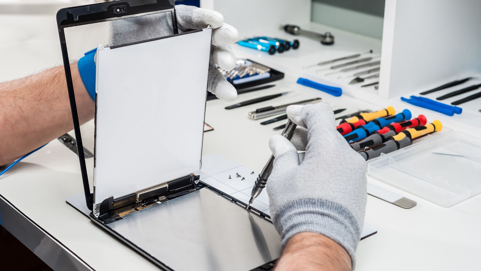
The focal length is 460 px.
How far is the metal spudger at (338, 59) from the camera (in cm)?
138.5
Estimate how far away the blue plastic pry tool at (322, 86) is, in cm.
123.1
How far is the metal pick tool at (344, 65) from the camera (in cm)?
135.6
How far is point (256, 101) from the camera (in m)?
1.158
